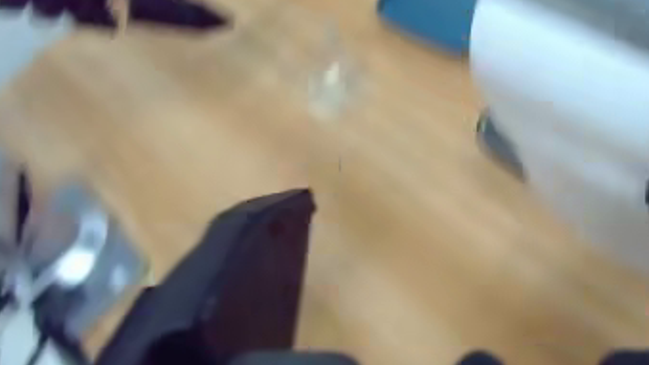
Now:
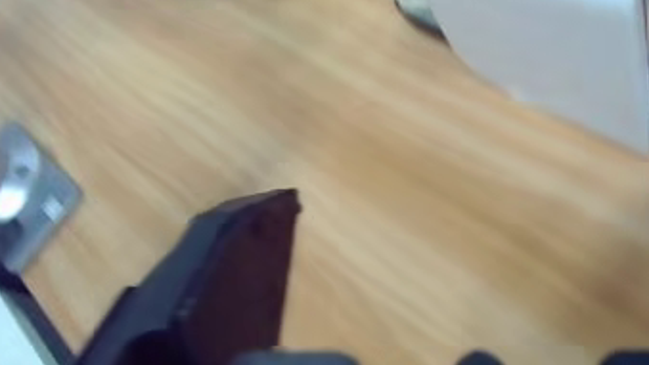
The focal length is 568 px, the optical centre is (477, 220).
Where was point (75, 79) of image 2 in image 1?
[144, 144]
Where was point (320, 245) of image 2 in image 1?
[390, 361]
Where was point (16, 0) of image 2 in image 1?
[82, 48]
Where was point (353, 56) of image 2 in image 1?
[429, 174]
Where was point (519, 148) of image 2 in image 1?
[587, 296]
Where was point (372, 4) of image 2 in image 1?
[450, 125]
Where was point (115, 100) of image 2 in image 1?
[187, 175]
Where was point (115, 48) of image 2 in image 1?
[188, 120]
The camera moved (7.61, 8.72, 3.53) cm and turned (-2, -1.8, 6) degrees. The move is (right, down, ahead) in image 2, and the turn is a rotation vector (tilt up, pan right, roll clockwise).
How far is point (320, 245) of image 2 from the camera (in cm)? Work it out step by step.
Match in image 1: (390, 361)
Lens distortion: small
Corrected for the turn = (390, 361) rotated by (2, 1.8, -6) degrees = (423, 347)
Parallax in x = 423 - 320 = 103 px
Pixels from centre = 423 - 477 = -54 px
Depth = (focal length * move right - pixels from centre * move ahead) / parallax = (568 * 7.61 - (-54) * 3.53) / 103 = (4322.48 - (-190.62)) / 103 = 4513.1 / 103 = 43.8 cm
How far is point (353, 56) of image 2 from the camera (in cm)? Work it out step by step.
Match in image 1: (429, 174)
Lens distortion: small
Corrected for the turn = (429, 174) rotated by (2, 1.8, -6) degrees = (441, 158)
Parallax in y = 158 - 56 = 102 px
Pixels from centre = 158 - 220 = -62 px
Depth = (focal length * move down - pixels from centre * move ahead) / parallax = (568 * 8.72 - (-62) * 3.53) / 102 = (4952.96 - (-218.86)) / 102 = 5171.82 / 102 = 50.7 cm
